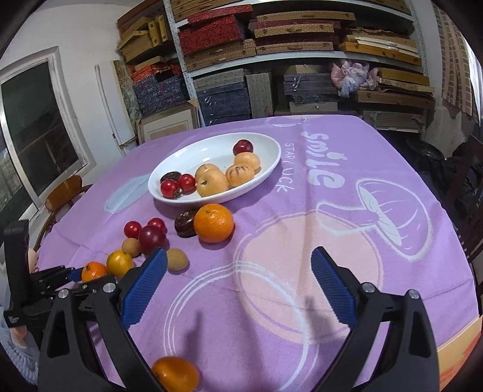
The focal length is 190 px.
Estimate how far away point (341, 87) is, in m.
0.888
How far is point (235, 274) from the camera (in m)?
0.175
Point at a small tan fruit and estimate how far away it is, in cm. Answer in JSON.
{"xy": [238, 175], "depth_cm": 26.1}
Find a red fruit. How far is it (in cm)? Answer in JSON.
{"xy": [244, 146], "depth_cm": 34.0}
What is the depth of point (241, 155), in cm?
30.5
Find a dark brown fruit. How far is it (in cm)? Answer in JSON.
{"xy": [183, 222], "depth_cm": 23.2}
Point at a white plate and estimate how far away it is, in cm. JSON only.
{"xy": [215, 150], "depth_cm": 42.4}
